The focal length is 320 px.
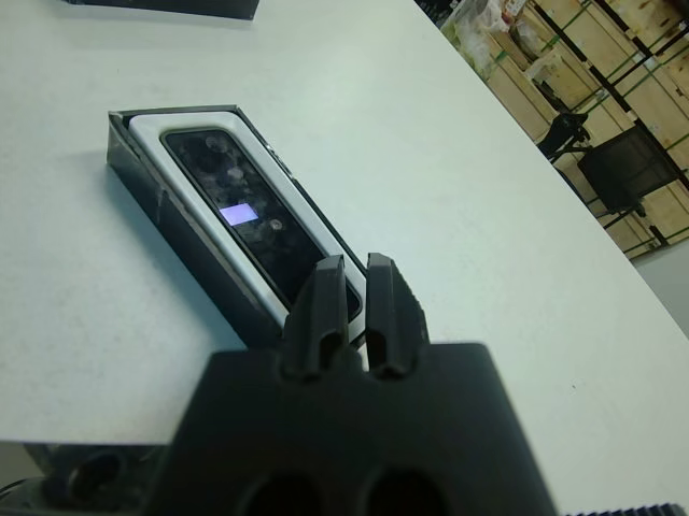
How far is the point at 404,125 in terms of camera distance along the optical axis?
0.27 meters

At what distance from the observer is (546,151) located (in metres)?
1.99

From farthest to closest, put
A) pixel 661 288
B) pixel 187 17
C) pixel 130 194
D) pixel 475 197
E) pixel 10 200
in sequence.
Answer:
pixel 661 288
pixel 475 197
pixel 187 17
pixel 130 194
pixel 10 200

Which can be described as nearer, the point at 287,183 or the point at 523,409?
the point at 287,183

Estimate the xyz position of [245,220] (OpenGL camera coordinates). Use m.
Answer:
(-0.037, 0.018, -0.106)

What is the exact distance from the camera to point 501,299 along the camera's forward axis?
22.2 cm

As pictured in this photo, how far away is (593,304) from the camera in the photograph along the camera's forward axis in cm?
32.1

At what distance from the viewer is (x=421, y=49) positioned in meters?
0.41

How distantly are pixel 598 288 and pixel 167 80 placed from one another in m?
0.42

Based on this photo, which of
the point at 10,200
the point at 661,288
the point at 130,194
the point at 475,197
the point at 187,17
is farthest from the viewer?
the point at 661,288

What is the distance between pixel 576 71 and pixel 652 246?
4.329 ft

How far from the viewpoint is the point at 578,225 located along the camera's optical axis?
1.413 feet

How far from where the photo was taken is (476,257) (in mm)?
231

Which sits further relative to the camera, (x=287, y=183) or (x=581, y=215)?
(x=581, y=215)

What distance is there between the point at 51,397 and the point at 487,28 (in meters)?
2.83

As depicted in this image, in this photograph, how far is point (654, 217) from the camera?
6.706ft

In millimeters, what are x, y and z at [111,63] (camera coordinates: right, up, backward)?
(-104, 91, -133)

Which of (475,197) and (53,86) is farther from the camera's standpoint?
(475,197)

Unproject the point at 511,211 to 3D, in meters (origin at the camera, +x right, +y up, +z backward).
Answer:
(0.155, 0.064, -0.317)

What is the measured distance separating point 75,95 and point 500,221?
291 mm

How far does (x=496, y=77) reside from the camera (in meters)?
2.24

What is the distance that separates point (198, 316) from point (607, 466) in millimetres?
255

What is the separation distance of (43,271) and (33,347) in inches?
0.86
